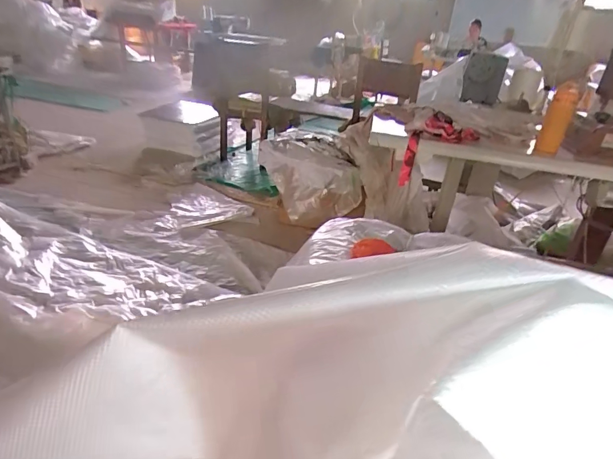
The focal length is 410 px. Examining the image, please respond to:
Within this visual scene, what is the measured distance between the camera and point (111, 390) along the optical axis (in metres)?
0.26

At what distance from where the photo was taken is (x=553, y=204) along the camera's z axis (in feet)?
7.22

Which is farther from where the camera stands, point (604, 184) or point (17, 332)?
point (604, 184)

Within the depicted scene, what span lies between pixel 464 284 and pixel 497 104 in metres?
2.12

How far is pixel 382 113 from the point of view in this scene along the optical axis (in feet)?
5.06

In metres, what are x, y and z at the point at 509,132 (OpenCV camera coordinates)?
(0.680, -0.324, 1.390)

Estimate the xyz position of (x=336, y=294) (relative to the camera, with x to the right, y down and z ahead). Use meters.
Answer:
(0.015, 0.033, 0.210)

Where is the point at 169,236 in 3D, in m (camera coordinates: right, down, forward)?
(-0.683, 0.032, 2.034)

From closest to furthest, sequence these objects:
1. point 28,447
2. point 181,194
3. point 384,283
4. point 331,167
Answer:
1. point 384,283
2. point 28,447
3. point 331,167
4. point 181,194

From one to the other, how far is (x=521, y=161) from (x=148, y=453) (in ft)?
4.54

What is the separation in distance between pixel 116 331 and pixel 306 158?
192.3 centimetres

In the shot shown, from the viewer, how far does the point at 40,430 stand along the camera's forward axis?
248 mm

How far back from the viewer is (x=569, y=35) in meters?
1.61

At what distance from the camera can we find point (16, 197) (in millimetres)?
2278

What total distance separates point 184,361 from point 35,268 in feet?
5.38

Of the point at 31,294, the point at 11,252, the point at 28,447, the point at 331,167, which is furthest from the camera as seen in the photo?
the point at 331,167

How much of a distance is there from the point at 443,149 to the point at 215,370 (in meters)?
1.20

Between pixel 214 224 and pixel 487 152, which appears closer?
pixel 487 152

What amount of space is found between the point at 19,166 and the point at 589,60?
299.2cm

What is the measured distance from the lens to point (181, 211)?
7.724 ft

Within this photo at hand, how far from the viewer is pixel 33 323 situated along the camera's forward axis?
4.307ft

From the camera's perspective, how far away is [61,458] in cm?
25.1

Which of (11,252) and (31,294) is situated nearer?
(31,294)
